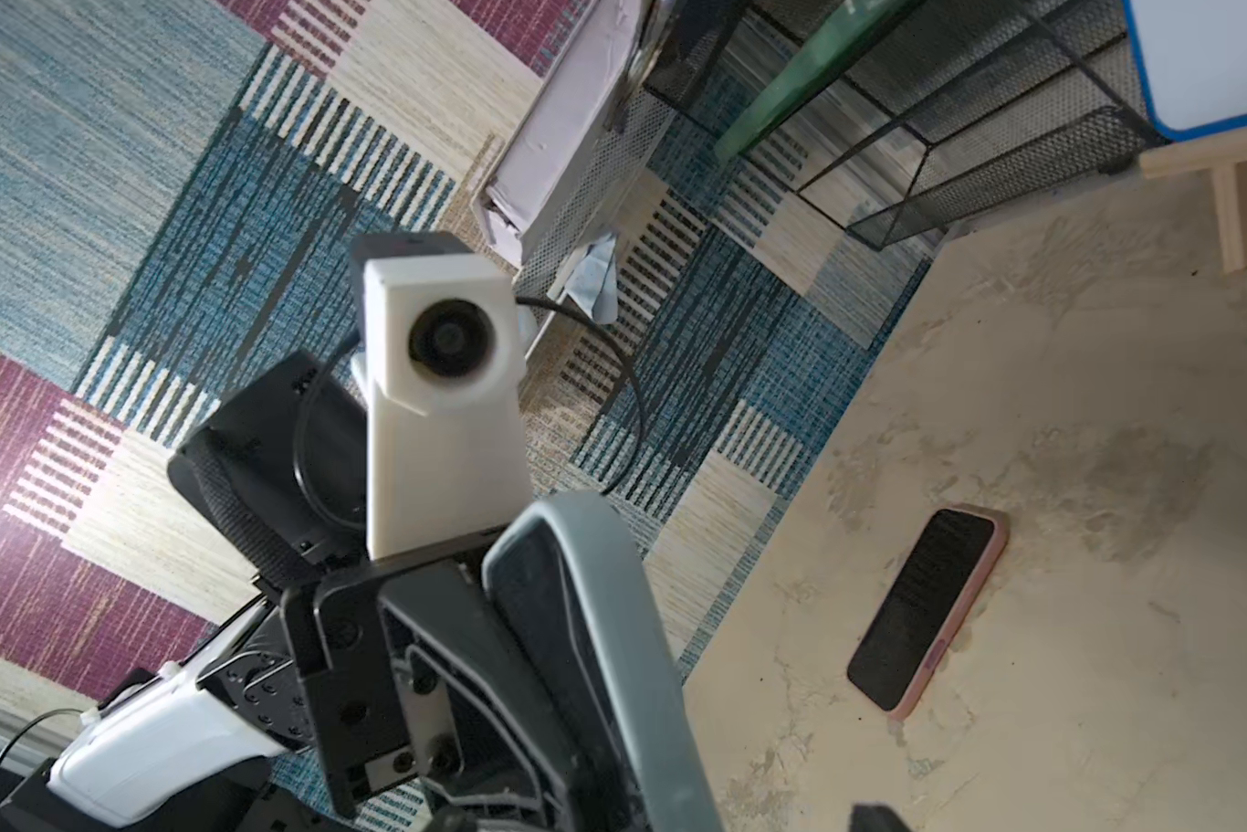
(1) What distance separates the pink-edged phone from the camera?
Solution: 45.5 centimetres
(2) What is the longest dimension of the pink-edged phone?
Solution: 15.4 centimetres
